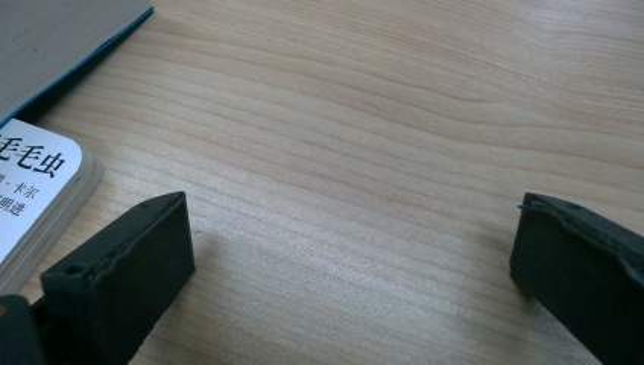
Depth reading at the spot at pixel x=210, y=254? 10 centimetres.
Quick one: the spot at pixel x=372, y=104 or the spot at pixel x=590, y=292, which is farther out from the camera? The spot at pixel x=372, y=104.
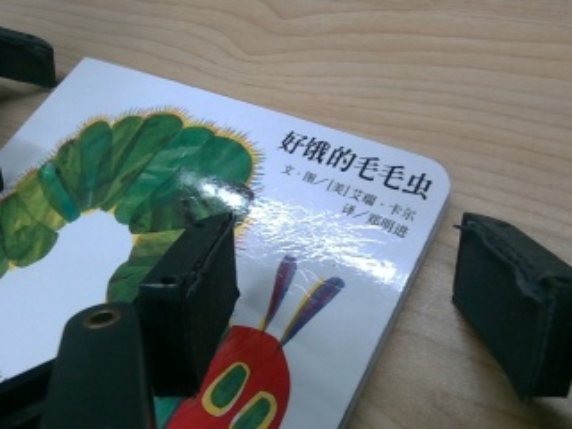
Depth reading at the spot at pixel x=365, y=240? 11 centimetres.
Quick one: the spot at pixel x=174, y=281 or the spot at pixel x=508, y=181, which is farther out from the camera? The spot at pixel x=508, y=181.
